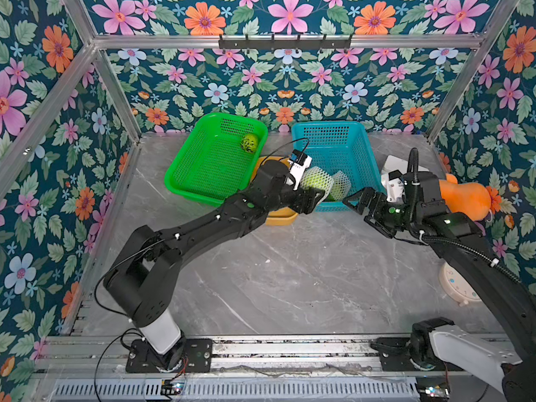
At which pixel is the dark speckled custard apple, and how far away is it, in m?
(248, 143), 1.111 m
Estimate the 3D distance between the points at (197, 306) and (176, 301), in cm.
6.0
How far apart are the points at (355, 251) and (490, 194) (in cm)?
45.8
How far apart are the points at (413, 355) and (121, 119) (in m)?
1.17
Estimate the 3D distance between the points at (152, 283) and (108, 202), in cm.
74.7
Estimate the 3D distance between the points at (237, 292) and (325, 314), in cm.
24.4
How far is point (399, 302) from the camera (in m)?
0.84
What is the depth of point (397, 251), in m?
0.92
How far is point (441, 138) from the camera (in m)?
1.22
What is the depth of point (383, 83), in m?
1.09
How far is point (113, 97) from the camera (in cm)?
108.8
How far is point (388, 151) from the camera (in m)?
1.18
